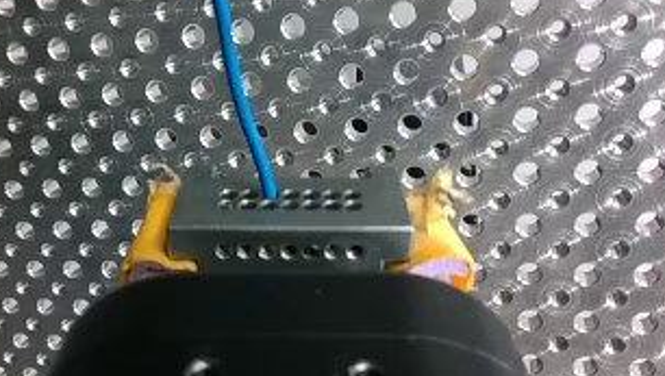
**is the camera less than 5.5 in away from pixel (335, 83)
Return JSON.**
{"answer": false}

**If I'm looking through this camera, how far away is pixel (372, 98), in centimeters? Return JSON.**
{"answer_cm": 24.2}

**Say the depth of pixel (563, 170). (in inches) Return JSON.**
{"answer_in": 9.4}

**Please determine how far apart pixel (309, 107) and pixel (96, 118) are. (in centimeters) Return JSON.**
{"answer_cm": 9.5}

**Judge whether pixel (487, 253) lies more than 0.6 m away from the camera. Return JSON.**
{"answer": false}

